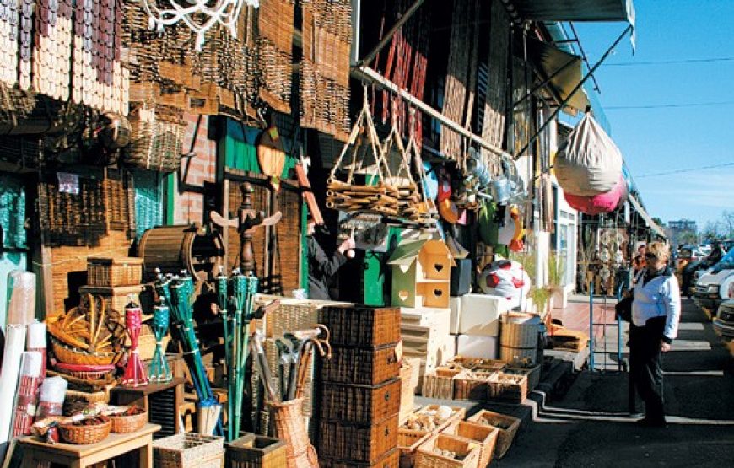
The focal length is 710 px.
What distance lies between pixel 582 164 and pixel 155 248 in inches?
234

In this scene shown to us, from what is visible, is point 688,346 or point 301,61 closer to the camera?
point 301,61

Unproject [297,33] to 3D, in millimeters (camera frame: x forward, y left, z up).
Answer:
(6500, 639, 1844)

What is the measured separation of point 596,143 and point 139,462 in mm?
7094

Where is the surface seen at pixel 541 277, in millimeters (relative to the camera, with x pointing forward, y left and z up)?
(20406, -5022, -1240)

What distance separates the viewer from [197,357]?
485 cm

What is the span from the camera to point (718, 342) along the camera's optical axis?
14.6 metres

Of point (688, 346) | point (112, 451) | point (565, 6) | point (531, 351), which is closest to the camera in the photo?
point (112, 451)

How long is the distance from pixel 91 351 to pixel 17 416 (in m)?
0.56

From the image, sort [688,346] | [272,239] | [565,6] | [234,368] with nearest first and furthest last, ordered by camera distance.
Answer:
[234,368] < [272,239] < [565,6] < [688,346]

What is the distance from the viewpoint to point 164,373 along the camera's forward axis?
4.66 metres

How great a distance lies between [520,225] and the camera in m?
14.9

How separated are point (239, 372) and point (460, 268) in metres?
5.55

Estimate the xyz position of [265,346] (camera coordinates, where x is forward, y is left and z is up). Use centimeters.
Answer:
(552, 79, -88)

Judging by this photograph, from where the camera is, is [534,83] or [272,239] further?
[534,83]

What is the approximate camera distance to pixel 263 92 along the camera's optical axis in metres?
5.62

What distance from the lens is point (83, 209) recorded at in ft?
16.0

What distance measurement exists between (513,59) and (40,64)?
11.3 m

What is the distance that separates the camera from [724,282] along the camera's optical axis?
47.2ft

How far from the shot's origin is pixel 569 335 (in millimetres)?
12938

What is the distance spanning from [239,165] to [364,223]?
266 cm

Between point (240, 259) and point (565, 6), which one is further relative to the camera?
point (565, 6)

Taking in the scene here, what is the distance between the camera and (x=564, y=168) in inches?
368
